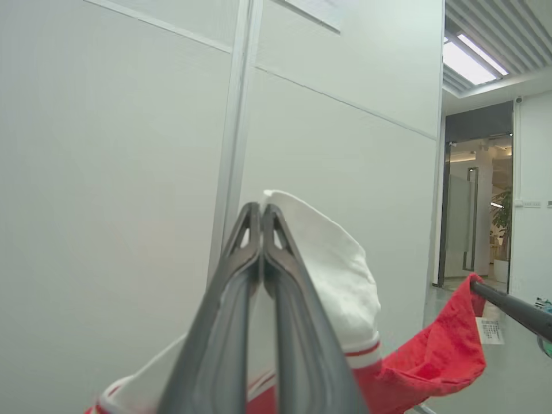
Operator: What's the camera's distance to the spot at pixel (361,170) in meters? Digits only.
Robot: 1.004
Operator: The spot at pixel (183,98) to the spot at pixel (70,265), how far in meters? Digits only.
Robot: 0.449
Operator: Give me the depth of the spot at pixel (70,265). (in meters) Digits only.
Robot: 0.528
